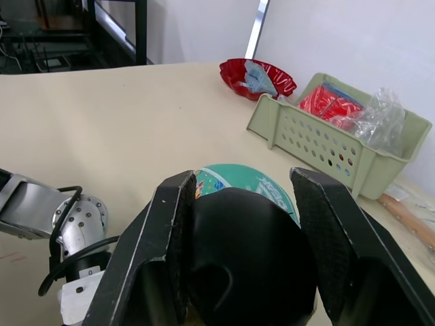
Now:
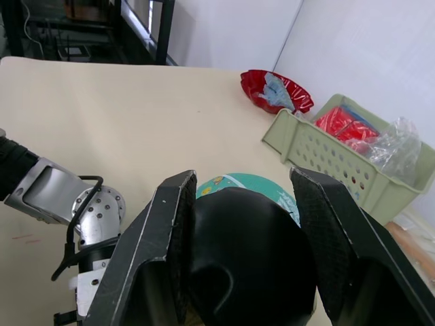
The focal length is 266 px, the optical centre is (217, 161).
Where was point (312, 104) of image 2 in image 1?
[295, 87]
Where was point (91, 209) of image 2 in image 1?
[72, 219]
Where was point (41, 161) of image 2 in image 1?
[14, 177]
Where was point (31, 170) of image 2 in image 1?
[5, 188]
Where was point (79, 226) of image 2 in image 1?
[61, 237]
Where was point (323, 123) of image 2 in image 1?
[307, 104]
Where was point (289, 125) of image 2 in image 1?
[271, 110]
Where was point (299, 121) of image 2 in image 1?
[280, 105]
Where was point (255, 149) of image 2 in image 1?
[241, 139]
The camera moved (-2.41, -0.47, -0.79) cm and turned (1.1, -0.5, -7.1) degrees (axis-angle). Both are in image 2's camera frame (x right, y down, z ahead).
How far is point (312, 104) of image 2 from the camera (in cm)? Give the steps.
In image 1: (295, 87)
Lens distortion: small
Without the rotation = (295, 87) rotated by (-1.1, 0.5, 7.1) degrees = (305, 103)
Parallax in x = 305 - 312 = -7 px, too small to triangulate
Depth ≈ 79.5 cm
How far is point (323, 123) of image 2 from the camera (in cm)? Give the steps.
In image 1: (307, 104)
Lens distortion: small
Without the rotation = (307, 104) rotated by (-1.1, 0.5, 7.1) degrees = (315, 121)
Parallax in x = 315 - 323 = -8 px, too small to triangulate
Depth ≈ 70.0 cm
